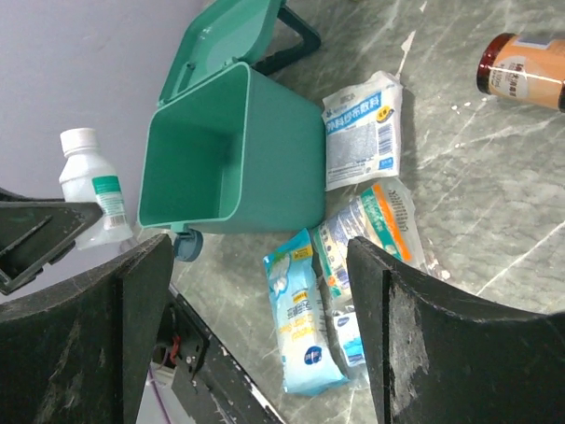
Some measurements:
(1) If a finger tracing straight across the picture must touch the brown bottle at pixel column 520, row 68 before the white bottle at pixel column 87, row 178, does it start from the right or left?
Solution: Right
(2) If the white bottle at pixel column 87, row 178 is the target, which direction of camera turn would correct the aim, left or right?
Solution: Left
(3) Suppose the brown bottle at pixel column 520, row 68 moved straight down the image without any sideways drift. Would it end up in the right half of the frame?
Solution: Yes
